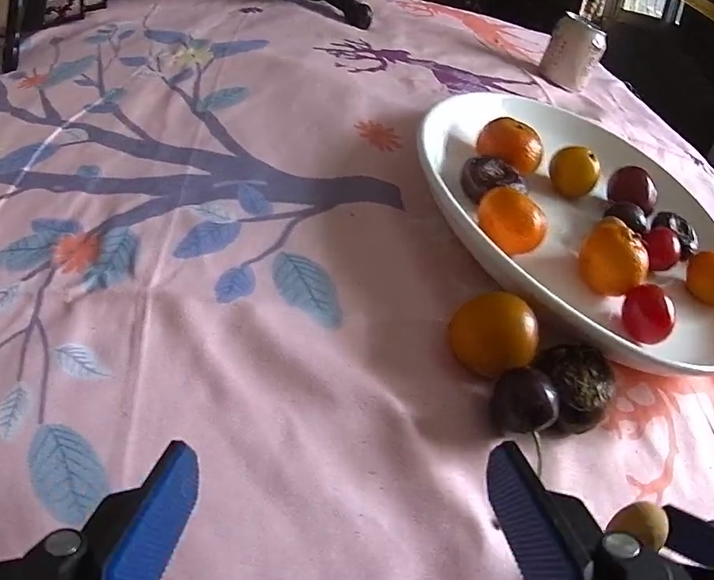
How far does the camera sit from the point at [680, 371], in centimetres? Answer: 19 cm
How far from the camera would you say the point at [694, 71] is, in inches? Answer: 44 in
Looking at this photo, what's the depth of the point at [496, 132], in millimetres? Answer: 290 mm
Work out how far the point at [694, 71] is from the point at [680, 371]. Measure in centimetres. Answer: 148 cm
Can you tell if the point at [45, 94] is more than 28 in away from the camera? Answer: no
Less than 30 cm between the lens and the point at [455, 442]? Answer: yes
